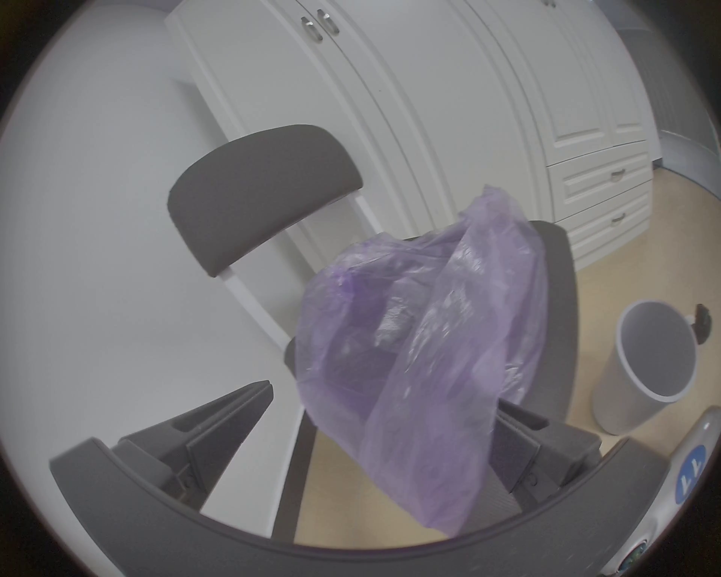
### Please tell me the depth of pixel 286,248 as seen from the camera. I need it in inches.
Approx. 33.8 inches

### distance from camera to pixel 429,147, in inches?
Approx. 15.9 inches

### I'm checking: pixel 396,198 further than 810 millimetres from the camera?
No

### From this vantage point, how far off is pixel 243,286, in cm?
Approx. 30.8 centimetres

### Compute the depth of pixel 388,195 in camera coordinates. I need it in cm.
Approx. 48.5 centimetres

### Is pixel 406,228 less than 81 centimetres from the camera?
Yes

